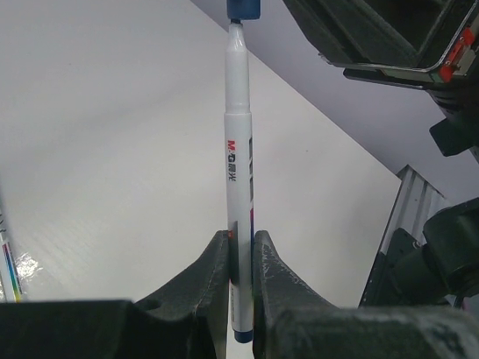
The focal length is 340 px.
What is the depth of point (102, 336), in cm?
3.3
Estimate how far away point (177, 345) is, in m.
0.05
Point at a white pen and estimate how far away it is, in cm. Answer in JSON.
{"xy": [237, 86], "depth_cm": 11.5}
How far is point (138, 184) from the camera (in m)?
0.36
